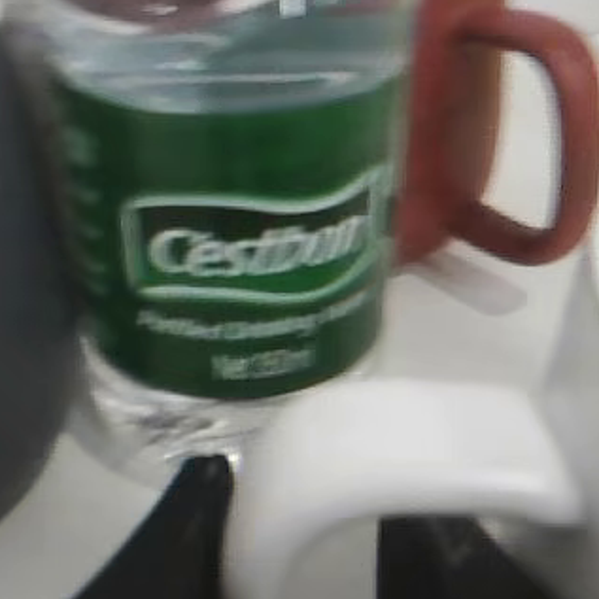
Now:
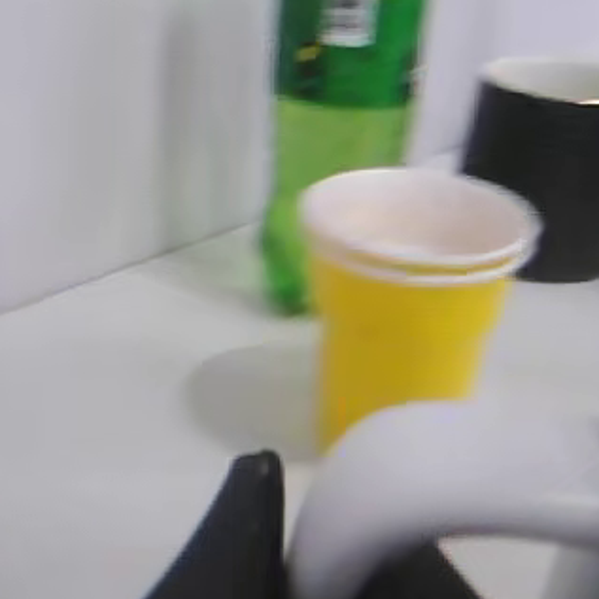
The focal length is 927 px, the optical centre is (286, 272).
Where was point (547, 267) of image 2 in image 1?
out of view
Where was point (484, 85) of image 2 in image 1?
out of view
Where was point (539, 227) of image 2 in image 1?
out of view
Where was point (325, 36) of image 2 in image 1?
out of view
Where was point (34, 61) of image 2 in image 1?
out of view
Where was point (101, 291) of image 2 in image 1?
out of view
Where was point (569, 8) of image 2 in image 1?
out of view
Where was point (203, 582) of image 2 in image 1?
on the gripper
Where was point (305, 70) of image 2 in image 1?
out of view
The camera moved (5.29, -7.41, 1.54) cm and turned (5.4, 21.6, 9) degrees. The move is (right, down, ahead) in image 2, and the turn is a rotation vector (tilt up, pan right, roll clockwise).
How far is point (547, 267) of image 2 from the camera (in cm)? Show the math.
In image 1: out of view, so can't triangulate
Depth ≈ 43.2 cm
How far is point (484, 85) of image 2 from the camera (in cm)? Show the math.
In image 1: out of view, so can't triangulate
Depth ≈ 43.2 cm
